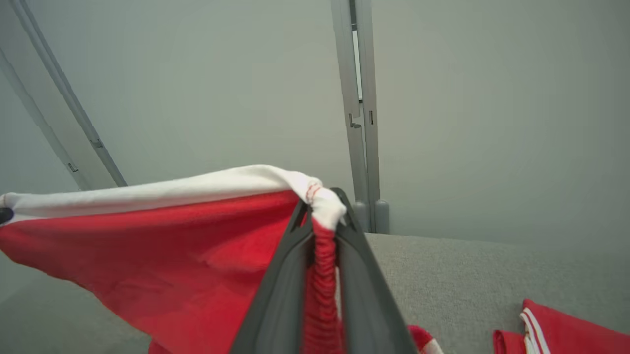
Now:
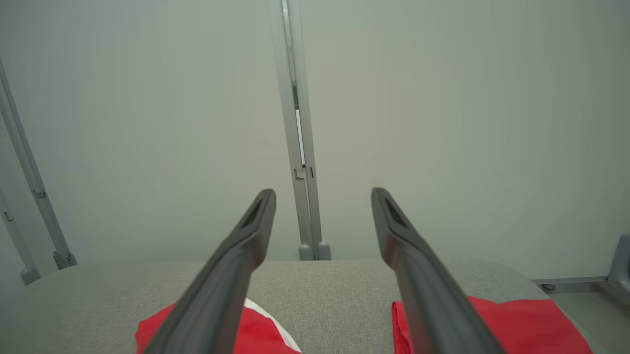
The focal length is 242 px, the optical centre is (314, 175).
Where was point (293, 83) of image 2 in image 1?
out of view
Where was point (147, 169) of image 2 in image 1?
[181, 111]
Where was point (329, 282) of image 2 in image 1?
[392, 269]
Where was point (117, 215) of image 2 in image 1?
[161, 160]
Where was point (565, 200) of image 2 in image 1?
out of view
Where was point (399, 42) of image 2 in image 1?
out of view
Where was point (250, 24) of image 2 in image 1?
out of view
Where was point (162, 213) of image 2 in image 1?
[203, 159]
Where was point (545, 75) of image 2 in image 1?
out of view
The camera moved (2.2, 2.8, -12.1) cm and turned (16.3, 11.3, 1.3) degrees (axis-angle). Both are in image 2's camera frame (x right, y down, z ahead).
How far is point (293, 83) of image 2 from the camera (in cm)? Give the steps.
In image 1: out of view, so can't triangulate
Estimated depth ≈ 51.7 cm
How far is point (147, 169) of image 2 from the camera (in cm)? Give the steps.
In image 1: (181, 111)
Lens distortion: small
With the camera's turn undone = (181, 111) rotated by (-16.3, -11.3, -1.3) degrees = (116, 181)
Shift in x = 116 − 147 = -31 px
Pixels from centre = 116 − 314 = -198 px
Depth = (focal length × move right − pixels from centre × move ahead) / shift = (242 × 2.2 − (-198) × (-12.1)) / (-31) = (532.4 − 2395.8) / (-31) = -1863.4 / (-31) = 60.1 cm
